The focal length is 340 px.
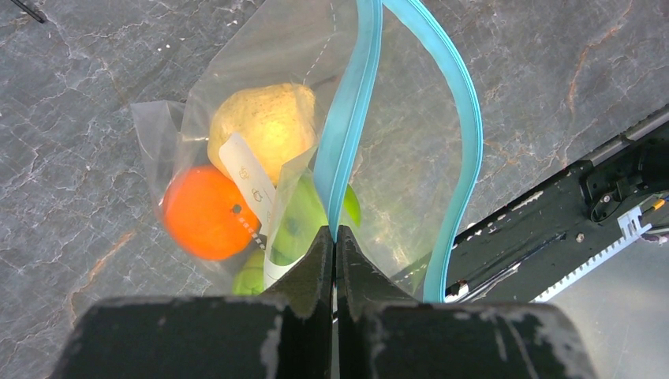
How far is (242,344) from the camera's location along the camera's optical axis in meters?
0.03

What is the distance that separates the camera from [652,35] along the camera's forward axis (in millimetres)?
413

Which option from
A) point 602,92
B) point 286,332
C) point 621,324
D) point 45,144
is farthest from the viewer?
point 621,324

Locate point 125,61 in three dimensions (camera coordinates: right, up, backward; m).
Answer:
(-0.178, 0.108, -0.281)

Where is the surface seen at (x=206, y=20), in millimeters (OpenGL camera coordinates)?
(-116, 147, -293)

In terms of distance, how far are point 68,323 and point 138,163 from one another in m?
0.15

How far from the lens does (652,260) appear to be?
44.9 cm

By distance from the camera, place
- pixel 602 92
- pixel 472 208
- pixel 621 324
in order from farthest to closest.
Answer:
1. pixel 621 324
2. pixel 602 92
3. pixel 472 208

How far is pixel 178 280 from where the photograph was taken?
309 millimetres

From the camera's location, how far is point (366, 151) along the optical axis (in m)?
0.34

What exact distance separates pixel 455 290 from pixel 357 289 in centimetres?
33.2

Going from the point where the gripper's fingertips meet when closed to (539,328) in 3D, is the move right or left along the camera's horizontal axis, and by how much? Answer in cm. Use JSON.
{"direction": "right", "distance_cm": 2.1}

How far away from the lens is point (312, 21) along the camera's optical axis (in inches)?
12.25

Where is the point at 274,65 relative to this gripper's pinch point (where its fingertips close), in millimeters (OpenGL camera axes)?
(-56, 130, -154)

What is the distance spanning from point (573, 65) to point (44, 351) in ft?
1.97

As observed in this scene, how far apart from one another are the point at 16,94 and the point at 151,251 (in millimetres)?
160

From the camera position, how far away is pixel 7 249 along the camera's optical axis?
0.900 feet

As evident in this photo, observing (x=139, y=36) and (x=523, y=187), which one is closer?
(x=139, y=36)

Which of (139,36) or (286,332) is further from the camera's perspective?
(139,36)

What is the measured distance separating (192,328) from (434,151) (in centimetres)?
34.9

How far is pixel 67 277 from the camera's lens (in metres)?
0.29

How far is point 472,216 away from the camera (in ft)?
1.24

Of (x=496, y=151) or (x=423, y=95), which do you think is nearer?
(x=423, y=95)

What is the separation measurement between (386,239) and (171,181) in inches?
8.36

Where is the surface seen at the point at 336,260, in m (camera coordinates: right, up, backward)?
(-0.001, -0.022, -0.110)

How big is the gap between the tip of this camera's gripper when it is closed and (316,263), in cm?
4.8

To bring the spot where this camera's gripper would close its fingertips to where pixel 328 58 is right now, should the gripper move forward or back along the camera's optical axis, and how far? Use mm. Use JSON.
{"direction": "forward", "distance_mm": 161}
